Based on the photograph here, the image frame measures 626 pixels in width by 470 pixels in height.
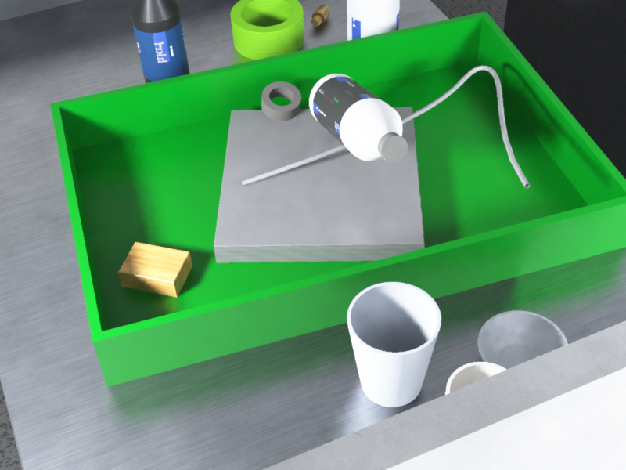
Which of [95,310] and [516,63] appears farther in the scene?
[516,63]

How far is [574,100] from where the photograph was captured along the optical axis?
1.77m

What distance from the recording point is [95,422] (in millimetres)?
913

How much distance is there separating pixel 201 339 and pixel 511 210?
16.12 inches

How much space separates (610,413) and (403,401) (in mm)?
514

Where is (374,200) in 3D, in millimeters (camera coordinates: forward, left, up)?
(1076, -72, 41)

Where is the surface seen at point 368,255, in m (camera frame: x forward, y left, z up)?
(1.040, -0.063, -0.024)

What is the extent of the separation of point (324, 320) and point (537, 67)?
42.19 inches

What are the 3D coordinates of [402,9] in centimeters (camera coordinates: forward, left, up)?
(141.7, -13.9, 34.9)

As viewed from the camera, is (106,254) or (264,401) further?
(106,254)

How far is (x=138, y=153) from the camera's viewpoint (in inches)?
47.08

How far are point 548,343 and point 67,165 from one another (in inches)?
22.81

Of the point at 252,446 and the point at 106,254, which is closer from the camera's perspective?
the point at 252,446

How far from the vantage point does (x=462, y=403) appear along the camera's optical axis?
14.46 inches

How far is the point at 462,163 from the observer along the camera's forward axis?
115.8 cm

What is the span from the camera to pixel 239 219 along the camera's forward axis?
1.06 meters

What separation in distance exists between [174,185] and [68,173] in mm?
140

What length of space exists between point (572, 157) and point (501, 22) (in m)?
1.57

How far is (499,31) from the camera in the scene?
1.23 metres

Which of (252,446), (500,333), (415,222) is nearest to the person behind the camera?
(252,446)

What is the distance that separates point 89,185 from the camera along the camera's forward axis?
1156 mm

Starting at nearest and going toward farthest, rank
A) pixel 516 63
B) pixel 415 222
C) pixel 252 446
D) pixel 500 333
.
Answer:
1. pixel 252 446
2. pixel 500 333
3. pixel 415 222
4. pixel 516 63

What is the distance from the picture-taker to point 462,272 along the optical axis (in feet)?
3.25
